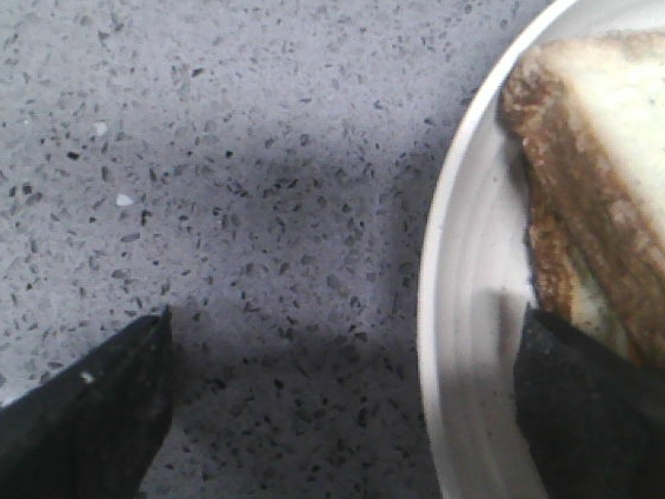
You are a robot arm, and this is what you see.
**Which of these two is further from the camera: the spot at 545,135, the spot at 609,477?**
the spot at 545,135

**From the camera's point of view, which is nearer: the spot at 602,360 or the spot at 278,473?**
the spot at 602,360

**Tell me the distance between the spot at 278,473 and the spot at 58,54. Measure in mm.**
106 mm

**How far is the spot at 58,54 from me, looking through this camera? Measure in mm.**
132 mm

